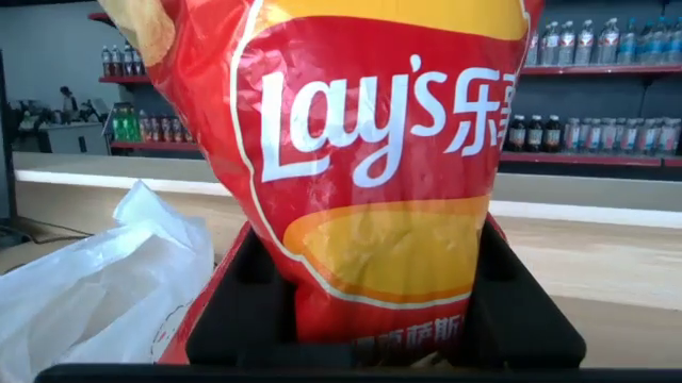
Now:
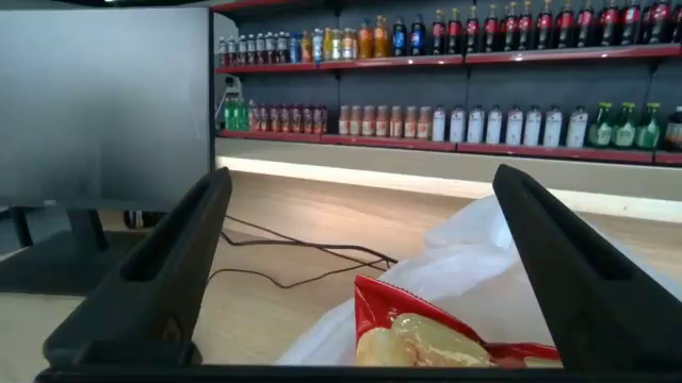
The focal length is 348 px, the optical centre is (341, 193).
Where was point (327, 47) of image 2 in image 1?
hidden
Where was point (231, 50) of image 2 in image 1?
[116, 60]
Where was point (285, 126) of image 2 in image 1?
[177, 136]
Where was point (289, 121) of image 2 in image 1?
[181, 131]
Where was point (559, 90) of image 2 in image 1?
hidden
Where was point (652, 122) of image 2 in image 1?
hidden
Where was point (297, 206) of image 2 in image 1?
[90, 206]
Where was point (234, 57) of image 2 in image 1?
[120, 67]
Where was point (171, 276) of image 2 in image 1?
on the gripper
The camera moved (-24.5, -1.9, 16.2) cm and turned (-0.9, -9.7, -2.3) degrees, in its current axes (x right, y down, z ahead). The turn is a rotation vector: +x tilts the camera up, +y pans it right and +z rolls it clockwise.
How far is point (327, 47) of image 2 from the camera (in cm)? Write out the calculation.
Match in image 1: hidden, so can't triangulate
Depth ≈ 163.0 cm
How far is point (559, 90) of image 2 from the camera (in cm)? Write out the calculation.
Match in image 1: hidden, so can't triangulate
Depth ≈ 147.6 cm
